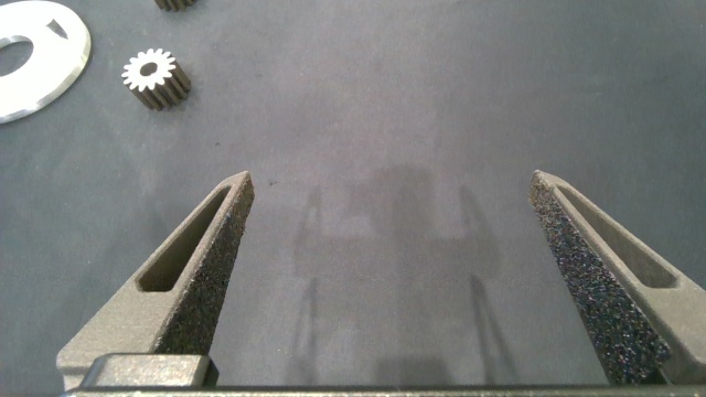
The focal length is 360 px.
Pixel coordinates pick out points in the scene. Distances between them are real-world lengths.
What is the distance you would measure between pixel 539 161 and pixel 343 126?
0.472ft

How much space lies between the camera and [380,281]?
0.743 ft

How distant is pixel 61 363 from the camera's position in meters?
0.06

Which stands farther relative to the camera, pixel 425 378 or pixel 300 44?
pixel 300 44

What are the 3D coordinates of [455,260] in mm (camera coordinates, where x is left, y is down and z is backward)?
(-62, 40, -229)

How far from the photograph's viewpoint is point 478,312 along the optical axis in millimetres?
216

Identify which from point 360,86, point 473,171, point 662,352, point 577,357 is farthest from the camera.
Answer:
point 360,86

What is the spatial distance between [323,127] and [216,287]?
0.20 meters

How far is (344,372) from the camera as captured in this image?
0.21 meters

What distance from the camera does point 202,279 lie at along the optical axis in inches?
3.29

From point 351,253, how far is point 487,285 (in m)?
0.09

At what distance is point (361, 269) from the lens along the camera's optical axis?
0.23 metres

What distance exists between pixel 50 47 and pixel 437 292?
1.265 ft

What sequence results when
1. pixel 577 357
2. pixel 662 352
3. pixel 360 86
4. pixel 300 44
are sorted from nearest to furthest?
pixel 662 352, pixel 577 357, pixel 360 86, pixel 300 44

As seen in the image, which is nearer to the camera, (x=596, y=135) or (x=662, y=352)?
(x=662, y=352)

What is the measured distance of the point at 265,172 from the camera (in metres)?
0.26

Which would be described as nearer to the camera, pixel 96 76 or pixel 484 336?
pixel 484 336

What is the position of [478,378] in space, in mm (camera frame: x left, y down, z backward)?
(-68, 102, -202)

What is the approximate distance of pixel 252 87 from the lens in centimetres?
29.3

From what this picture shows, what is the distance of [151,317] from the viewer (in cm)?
7.0

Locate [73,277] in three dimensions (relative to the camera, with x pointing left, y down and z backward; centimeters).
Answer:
(19.3, 5.3, -24.0)

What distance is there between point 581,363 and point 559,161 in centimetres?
13.0

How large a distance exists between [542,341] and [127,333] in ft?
0.70
